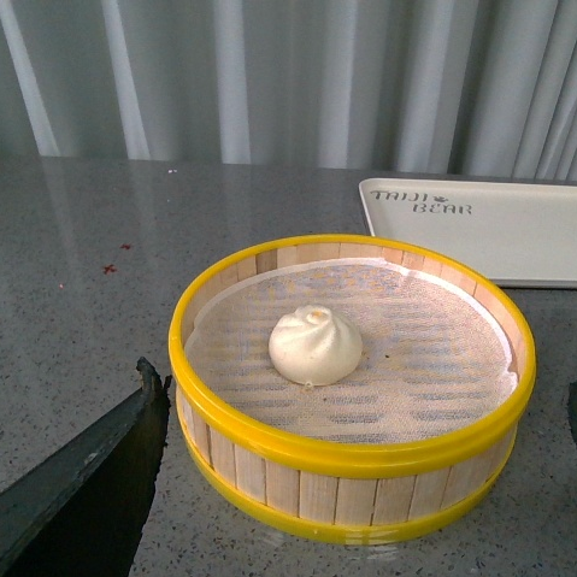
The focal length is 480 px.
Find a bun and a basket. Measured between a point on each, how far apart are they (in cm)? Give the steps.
Bun: pixel (313, 345), depth ≈ 28.6 cm
Basket: pixel (346, 460), depth ≈ 20.6 cm
Gap in the image plane ≈ 4.4 cm
Depth gap = 28.6 - 20.6 = 8.0 cm
Total distance = √(gap in the image plane² + depth gap²) = √(4.4² + 8.0²) = 9.1 cm
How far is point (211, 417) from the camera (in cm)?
22.8
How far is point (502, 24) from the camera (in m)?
0.643
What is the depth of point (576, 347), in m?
0.393
